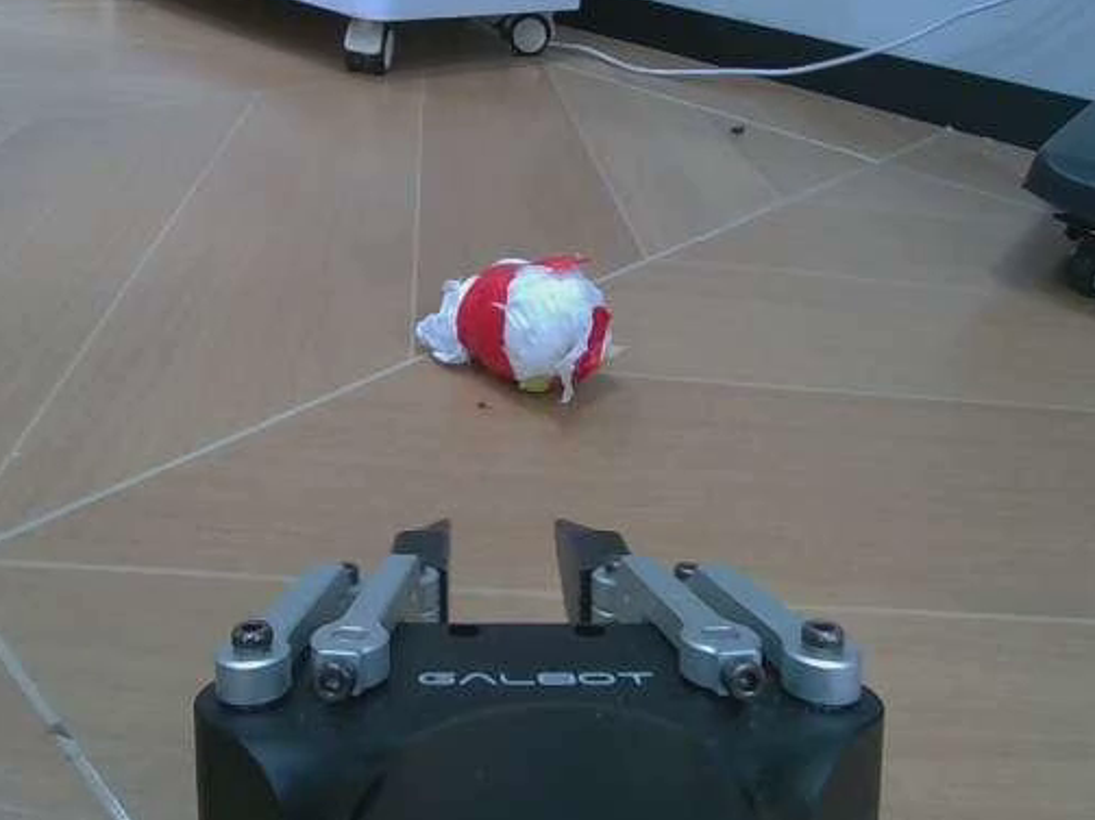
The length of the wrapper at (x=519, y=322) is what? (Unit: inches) 3.1in
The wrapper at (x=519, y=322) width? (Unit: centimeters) 5.4cm
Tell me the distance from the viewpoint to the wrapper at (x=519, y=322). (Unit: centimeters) 35.0cm
